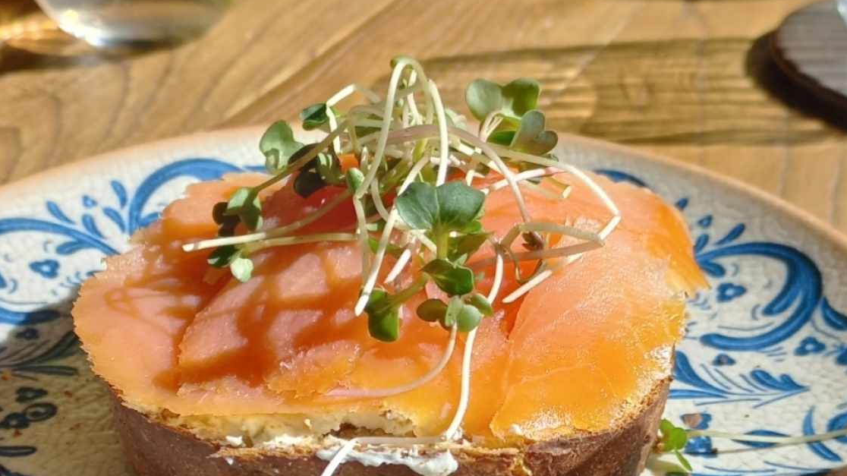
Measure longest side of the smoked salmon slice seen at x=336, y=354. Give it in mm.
113
